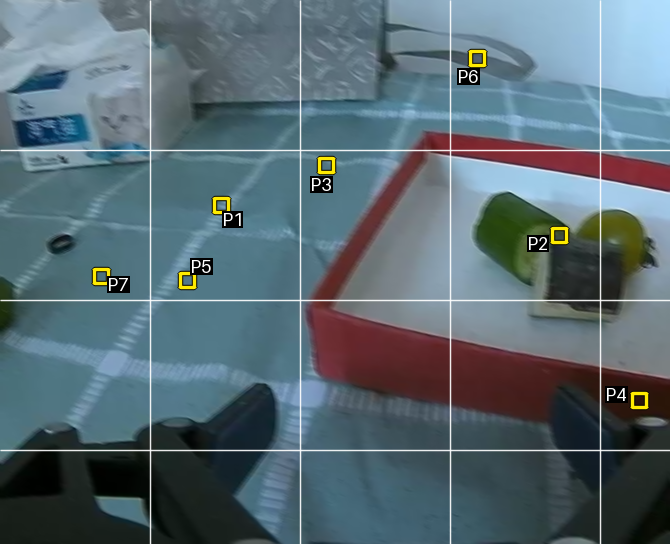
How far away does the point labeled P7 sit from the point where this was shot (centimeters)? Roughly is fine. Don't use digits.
twenty-seven centimetres
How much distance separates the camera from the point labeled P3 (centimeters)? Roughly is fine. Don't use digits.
thirty-seven centimetres
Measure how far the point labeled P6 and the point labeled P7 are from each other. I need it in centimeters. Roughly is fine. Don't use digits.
forty-six centimetres
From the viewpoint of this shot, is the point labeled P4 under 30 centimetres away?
yes
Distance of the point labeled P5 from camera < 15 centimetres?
no
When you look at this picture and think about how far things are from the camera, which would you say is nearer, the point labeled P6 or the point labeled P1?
the point labeled P1
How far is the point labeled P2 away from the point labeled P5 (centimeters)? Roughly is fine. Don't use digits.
eighteen centimetres
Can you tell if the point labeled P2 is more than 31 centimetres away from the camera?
no
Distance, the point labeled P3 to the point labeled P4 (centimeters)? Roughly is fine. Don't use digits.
twenty-six centimetres
